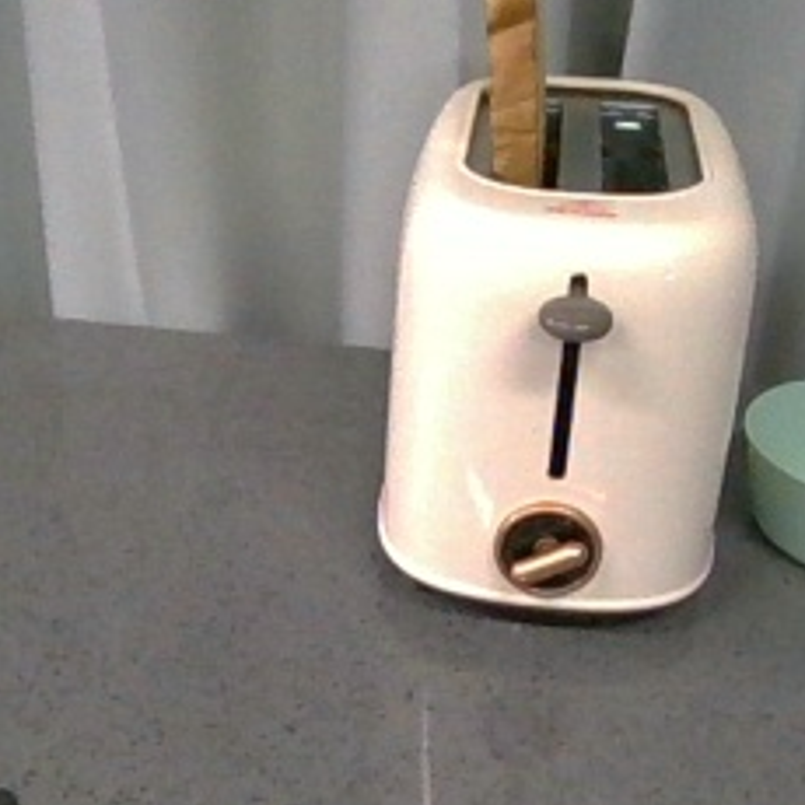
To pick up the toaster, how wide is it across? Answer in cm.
about 12.1 cm

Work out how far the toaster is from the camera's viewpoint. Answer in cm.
about 45.1 cm

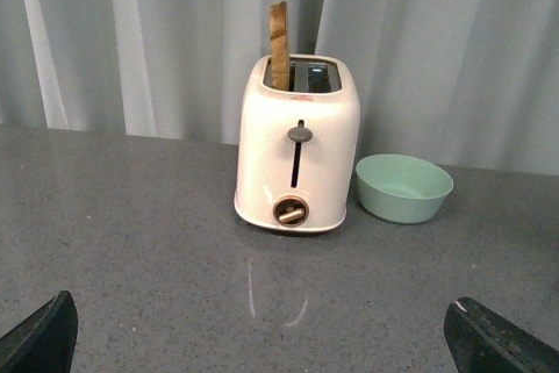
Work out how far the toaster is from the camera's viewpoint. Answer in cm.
about 45.5 cm

